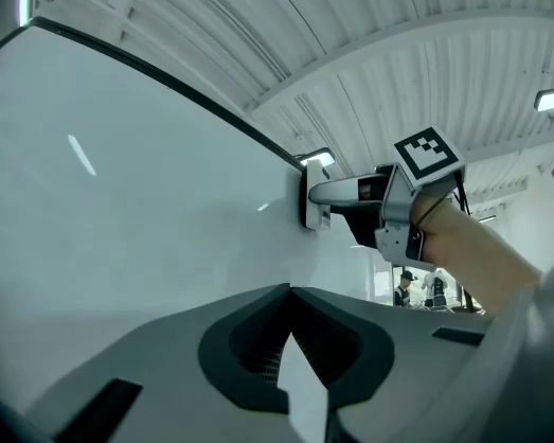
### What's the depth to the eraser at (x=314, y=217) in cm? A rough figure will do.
25

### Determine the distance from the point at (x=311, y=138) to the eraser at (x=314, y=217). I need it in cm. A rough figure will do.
172

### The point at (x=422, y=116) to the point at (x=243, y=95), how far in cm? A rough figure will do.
183

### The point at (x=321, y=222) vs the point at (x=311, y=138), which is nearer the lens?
point at (x=321, y=222)

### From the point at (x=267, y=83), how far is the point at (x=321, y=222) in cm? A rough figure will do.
147

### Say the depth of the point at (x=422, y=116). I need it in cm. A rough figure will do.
103

